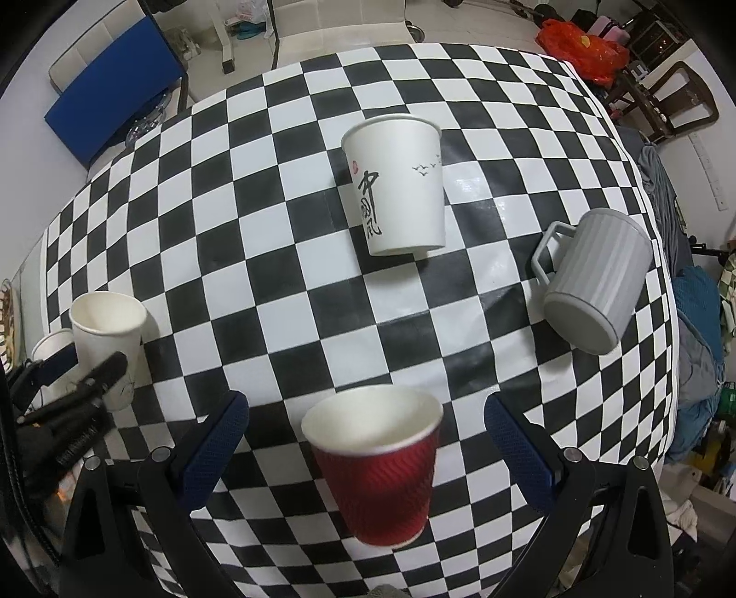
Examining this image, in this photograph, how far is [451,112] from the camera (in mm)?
230

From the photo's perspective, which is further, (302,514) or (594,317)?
(302,514)

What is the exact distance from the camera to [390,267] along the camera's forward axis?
0.225m

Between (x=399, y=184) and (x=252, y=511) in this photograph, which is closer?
(x=399, y=184)

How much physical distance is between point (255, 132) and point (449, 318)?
0.835 feet

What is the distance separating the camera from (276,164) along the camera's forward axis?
0.224 metres

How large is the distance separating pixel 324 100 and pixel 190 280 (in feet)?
0.718

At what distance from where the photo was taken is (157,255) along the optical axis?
0.719 feet

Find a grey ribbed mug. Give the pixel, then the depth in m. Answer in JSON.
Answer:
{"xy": [598, 280], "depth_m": 0.158}

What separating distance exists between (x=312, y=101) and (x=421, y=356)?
26.8cm

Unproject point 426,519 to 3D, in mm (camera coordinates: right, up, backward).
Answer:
(46, -160, -173)

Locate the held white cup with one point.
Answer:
[110,340]

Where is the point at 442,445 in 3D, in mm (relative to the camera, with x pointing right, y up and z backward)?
(67, -117, -224)

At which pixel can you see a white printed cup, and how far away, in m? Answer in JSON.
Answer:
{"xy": [400, 184], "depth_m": 0.165}

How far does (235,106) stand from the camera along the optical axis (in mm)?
224

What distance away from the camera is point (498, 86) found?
0.765 ft

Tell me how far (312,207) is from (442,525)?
1.082ft

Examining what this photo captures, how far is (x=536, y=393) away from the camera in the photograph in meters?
0.227

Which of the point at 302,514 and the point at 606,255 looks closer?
the point at 606,255

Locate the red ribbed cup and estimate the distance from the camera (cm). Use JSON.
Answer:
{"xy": [382, 469], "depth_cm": 13.7}

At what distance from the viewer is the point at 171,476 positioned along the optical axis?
0.193ft
